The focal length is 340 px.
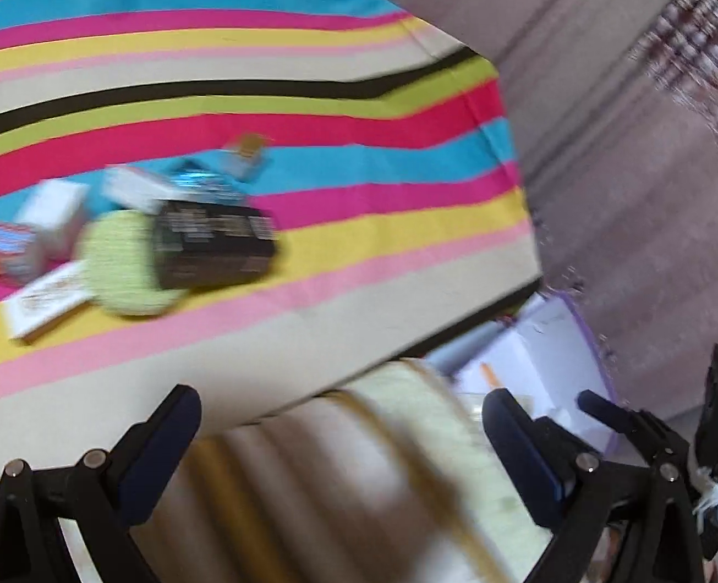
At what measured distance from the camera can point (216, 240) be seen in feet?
0.584

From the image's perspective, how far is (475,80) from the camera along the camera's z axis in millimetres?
421

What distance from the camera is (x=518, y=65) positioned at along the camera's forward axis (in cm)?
53.8

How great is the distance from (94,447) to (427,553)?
18.3 centimetres

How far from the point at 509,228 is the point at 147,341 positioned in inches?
18.15

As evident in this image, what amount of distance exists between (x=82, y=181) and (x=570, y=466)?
0.338 metres

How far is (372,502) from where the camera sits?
13.0 centimetres

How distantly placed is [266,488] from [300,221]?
213 mm

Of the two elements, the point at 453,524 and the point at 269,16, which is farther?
the point at 269,16

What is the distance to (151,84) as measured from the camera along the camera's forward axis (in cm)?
28.5

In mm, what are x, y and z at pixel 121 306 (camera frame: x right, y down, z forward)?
(-135, 8, 159)

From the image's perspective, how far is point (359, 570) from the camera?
0.103 metres

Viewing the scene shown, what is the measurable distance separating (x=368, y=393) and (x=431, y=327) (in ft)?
0.386

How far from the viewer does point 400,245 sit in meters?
0.325

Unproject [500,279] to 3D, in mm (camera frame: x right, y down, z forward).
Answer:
(169, -14, 382)

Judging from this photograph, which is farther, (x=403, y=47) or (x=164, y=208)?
(x=403, y=47)

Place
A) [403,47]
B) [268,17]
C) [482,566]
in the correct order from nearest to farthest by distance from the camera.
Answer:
[482,566] → [268,17] → [403,47]

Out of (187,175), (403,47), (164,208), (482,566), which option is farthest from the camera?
(403,47)

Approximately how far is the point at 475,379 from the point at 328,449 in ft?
0.827

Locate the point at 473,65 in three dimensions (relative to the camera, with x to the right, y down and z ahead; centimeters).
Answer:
(18.1, -34.6, 41.7)

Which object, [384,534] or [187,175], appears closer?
[384,534]

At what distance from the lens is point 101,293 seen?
15.3 cm

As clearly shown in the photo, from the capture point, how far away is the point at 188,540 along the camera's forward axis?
92 mm
